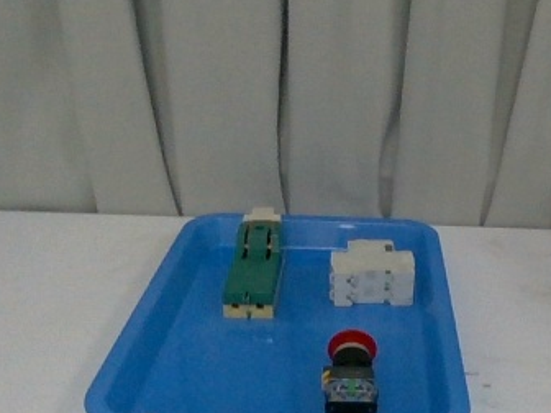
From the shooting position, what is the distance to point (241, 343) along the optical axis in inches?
21.54

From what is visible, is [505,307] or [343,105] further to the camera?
[343,105]

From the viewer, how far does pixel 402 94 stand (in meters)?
0.656

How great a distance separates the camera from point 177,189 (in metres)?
0.740

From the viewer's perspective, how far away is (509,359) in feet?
1.683

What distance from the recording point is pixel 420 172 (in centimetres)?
70.0

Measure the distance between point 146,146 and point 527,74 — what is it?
0.390m

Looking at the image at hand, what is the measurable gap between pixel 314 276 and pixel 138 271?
0.175 metres

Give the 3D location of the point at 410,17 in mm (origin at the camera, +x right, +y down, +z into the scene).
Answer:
(126, -173, 617)

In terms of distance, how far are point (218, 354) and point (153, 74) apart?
30.2cm

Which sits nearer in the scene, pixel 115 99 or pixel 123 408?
pixel 123 408

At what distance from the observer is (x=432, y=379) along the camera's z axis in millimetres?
481

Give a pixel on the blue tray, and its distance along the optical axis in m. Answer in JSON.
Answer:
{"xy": [163, 361], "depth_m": 0.530}

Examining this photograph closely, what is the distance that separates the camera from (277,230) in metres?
0.645

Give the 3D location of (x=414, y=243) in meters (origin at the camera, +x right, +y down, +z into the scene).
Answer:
(0.143, 0.038, 0.665)

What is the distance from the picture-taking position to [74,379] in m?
0.517

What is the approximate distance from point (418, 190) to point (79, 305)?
1.196 ft

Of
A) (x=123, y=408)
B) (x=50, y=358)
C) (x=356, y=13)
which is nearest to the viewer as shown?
(x=123, y=408)
